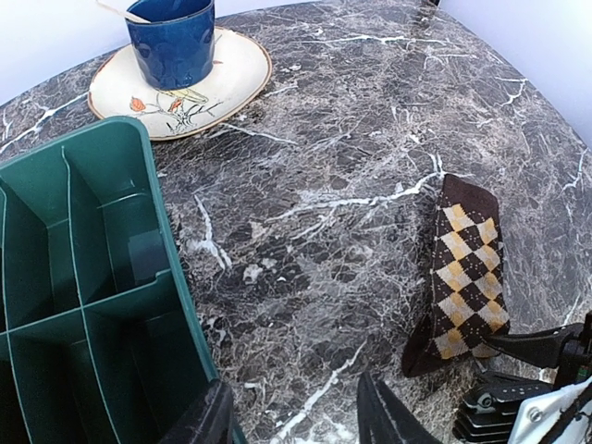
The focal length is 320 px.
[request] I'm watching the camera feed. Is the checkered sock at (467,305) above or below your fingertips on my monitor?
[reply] Above
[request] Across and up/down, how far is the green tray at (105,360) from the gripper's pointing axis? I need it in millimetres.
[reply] Left 105 millimeters; down 47 millimeters
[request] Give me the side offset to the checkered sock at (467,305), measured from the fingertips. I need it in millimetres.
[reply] Right 139 millimeters
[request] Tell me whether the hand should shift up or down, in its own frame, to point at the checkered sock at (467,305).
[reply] Down
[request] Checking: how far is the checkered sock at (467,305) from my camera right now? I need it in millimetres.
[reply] About 218 millimeters
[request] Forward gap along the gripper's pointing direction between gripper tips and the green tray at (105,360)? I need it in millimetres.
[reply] About 42 millimeters
